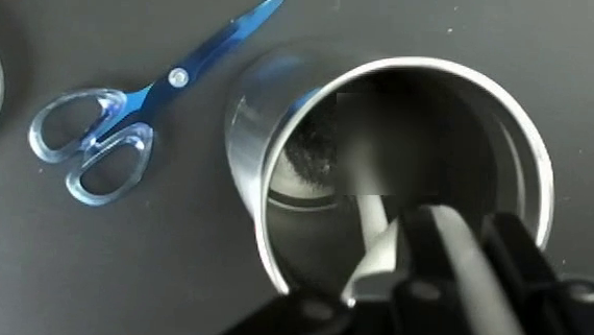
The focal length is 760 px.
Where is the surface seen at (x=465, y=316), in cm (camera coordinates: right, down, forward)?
(2.7, 2.4, 11.9)

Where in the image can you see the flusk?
(249,148)

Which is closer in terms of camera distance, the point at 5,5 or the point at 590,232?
the point at 5,5

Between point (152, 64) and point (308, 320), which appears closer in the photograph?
point (308, 320)

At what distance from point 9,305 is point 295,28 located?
225mm

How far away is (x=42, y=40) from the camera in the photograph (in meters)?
0.418

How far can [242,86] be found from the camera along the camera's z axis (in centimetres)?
43.2

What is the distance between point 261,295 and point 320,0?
6.91 inches

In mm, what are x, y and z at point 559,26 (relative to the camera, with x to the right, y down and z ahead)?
(154, -83, 446)

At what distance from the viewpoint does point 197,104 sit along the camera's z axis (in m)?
0.432

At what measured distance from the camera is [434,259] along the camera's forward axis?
0.143 metres

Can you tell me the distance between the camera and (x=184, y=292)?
1.474 ft

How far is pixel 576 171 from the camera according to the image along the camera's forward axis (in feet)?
1.512

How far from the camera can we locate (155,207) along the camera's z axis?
0.439m

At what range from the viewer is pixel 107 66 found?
1.390ft

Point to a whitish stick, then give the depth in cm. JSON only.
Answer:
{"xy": [503, 319], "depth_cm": 13.2}

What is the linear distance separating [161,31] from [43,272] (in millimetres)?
152

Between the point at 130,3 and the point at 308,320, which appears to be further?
the point at 130,3

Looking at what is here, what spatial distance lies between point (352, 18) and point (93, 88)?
14.9cm
